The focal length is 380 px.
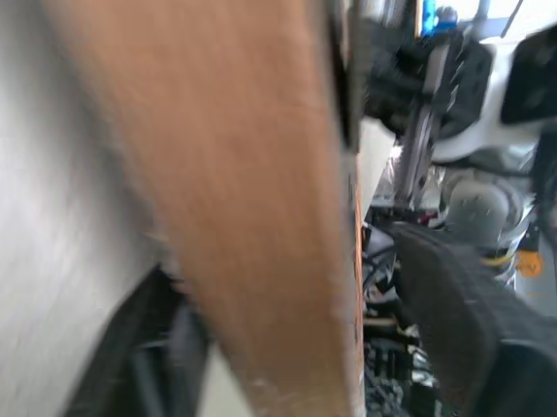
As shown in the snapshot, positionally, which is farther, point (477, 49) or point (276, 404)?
point (477, 49)

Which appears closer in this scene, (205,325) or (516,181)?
(205,325)

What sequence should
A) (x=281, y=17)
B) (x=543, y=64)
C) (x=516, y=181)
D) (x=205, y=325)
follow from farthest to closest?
(x=516, y=181) → (x=543, y=64) → (x=205, y=325) → (x=281, y=17)

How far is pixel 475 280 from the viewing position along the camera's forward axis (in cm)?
7.0

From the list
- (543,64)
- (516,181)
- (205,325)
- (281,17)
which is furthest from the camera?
(516,181)

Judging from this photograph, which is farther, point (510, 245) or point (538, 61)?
point (510, 245)

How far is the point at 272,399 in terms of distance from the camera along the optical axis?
8.5 cm

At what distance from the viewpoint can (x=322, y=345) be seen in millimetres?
73

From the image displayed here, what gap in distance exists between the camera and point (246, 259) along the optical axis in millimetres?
62

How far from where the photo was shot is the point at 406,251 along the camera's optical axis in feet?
0.305

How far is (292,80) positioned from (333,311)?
4.0 cm

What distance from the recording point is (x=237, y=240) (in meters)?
0.061

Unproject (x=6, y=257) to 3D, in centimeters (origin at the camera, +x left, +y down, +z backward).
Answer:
(5.2, 0.9, -7.1)

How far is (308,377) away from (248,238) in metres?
0.038

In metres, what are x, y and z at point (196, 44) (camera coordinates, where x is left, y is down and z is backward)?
(0.011, -0.021, -0.050)

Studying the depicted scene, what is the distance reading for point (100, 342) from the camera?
65 mm

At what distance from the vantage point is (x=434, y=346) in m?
0.079

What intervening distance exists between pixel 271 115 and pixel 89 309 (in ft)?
0.219

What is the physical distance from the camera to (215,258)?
0.206 ft

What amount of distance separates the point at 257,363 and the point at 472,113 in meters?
0.162

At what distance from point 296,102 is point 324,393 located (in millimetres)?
63

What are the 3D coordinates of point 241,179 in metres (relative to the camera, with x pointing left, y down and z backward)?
(0.006, -0.004, -0.058)
